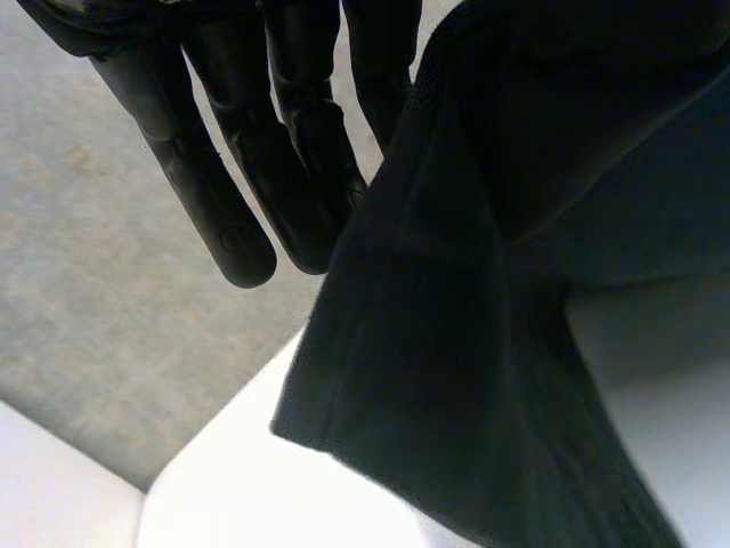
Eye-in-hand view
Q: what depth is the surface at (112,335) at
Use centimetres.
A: around 66.7 cm
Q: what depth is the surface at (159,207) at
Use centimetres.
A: around 65.9 cm
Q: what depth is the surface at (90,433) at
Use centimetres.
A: around 68.1 cm
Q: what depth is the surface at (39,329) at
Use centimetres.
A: around 63.2 cm
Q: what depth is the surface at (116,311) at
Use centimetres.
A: around 66.3 cm
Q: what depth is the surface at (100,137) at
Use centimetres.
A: around 61.8 cm
